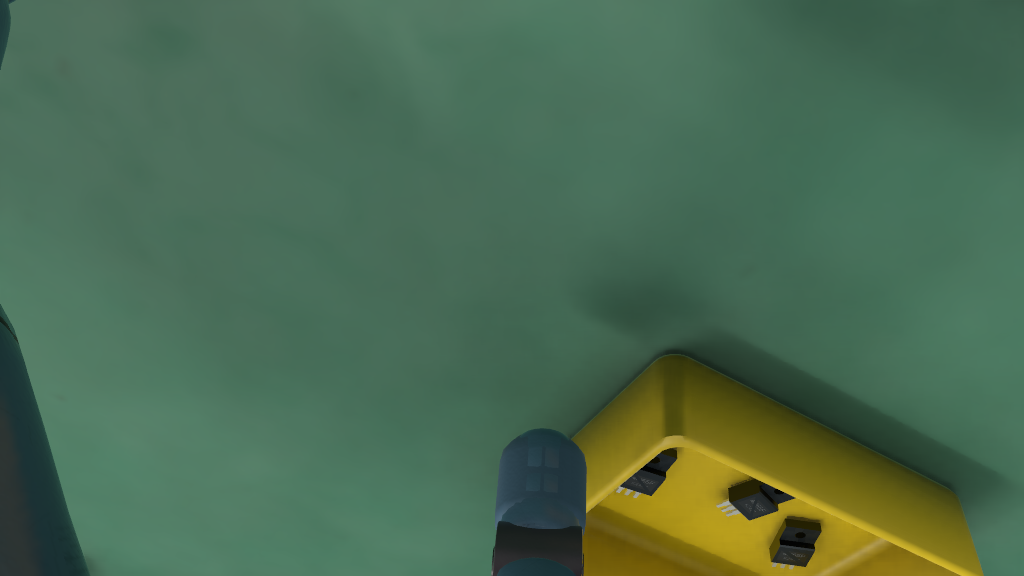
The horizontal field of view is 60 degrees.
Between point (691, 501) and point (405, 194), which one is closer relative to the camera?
point (405, 194)

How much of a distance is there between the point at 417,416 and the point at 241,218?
0.247 ft

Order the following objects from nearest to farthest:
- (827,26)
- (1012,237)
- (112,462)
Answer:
1. (827,26)
2. (1012,237)
3. (112,462)

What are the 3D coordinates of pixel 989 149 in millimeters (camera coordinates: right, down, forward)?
(92, -27, 171)

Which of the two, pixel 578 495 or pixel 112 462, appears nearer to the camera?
pixel 578 495

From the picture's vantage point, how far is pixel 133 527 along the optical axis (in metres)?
0.30

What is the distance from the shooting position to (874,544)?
25.6cm

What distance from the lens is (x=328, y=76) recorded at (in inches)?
6.91

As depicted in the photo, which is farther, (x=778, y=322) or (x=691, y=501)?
(x=691, y=501)

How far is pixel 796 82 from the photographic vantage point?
16.6 cm

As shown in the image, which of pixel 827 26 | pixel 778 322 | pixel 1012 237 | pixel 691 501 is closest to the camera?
pixel 827 26

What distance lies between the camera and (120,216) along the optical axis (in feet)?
0.68

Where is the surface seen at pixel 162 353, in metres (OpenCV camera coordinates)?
(-0.094, 0.018, 0.237)

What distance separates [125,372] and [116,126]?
0.08 m

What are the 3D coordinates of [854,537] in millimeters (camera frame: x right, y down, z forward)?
(99, 72, 256)

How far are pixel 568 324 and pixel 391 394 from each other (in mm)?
56

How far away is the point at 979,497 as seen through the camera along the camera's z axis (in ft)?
0.80

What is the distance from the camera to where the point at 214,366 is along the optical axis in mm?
239

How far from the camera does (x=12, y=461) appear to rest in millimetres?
58

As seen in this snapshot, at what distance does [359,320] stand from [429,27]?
0.270 feet

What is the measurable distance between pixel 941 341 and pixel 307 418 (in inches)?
6.51

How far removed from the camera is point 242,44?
0.567 ft

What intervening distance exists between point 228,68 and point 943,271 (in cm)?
15.6
